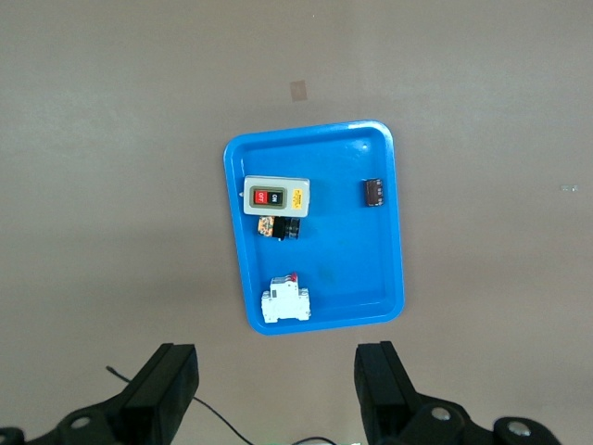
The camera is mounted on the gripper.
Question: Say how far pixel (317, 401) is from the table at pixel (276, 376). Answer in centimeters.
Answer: Approximately 9.2 centimeters

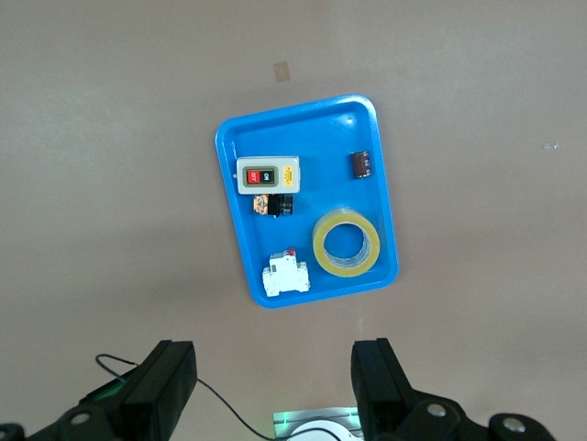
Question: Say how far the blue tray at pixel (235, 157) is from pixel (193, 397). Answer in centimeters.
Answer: Approximately 48.1 centimeters

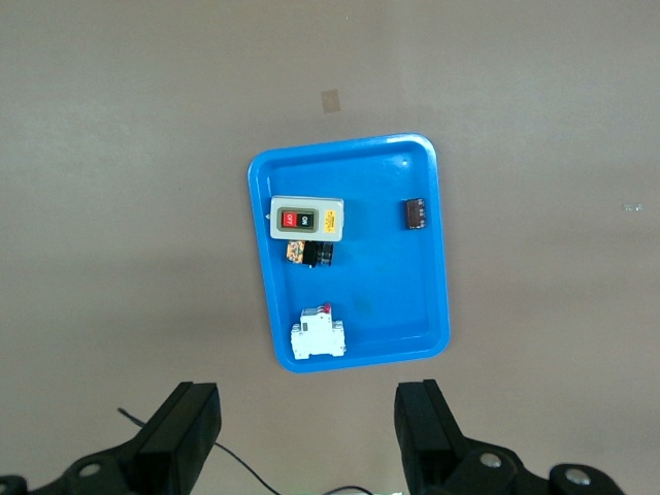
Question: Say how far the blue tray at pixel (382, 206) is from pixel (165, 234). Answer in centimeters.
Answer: Approximately 32.6 centimeters

